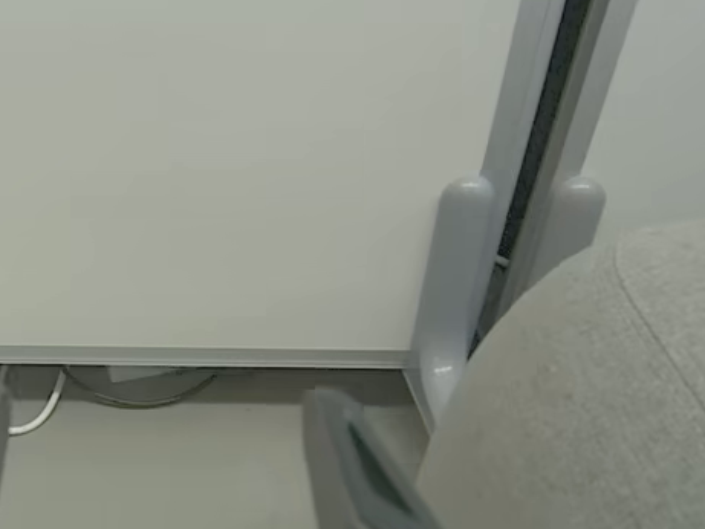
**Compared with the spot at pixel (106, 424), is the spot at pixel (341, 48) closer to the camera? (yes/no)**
Yes.

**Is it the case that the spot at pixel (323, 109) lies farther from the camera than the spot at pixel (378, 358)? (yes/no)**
No.

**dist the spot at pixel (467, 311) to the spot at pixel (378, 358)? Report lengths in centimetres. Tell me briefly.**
Estimated: 8.5 cm.

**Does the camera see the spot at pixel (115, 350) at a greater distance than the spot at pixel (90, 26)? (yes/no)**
Yes.

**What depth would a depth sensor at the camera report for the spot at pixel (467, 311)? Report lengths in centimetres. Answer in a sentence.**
That's 66.7 cm.

